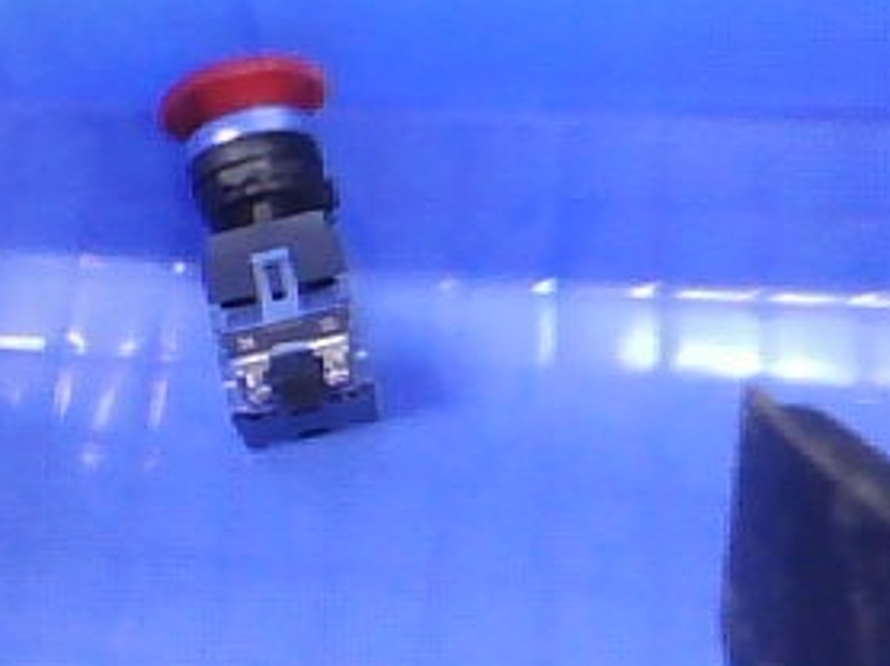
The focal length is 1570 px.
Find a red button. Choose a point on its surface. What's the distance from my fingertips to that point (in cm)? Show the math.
Where the fingertips would meet: pixel (303, 543), depth ≈ 11.7 cm
Red button: pixel (232, 84), depth ≈ 33.8 cm
Ahead = object depth - fingertip depth = 33.8 - 11.7 = 22.1 cm
Right of the fingertips ≈ -1.0 cm
Down from the fingertips ≈ -3.7 cm
Straight-line distance = √(ahead² + right² + down²) = √(22.1² + (-1.0)² + (-3.7)²) = 22.4 cm
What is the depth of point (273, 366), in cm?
31.4
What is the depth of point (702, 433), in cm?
32.7
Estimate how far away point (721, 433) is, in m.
0.327
